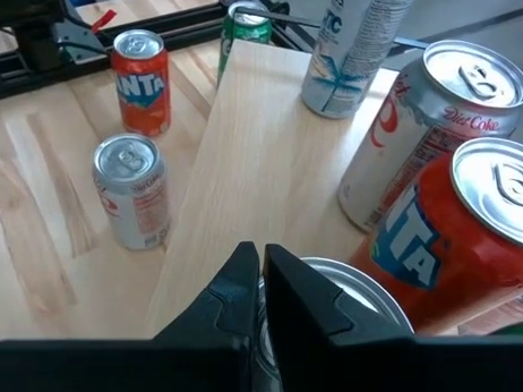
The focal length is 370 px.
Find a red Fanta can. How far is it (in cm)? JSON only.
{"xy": [140, 54], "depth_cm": 40.0}
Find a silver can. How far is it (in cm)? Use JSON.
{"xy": [128, 170], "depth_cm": 31.1}
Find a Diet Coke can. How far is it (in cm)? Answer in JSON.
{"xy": [457, 95], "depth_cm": 17.2}
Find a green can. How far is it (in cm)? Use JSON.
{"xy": [247, 27], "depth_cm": 45.4}
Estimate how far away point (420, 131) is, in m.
0.190
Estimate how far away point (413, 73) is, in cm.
19.0
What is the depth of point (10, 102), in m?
0.504
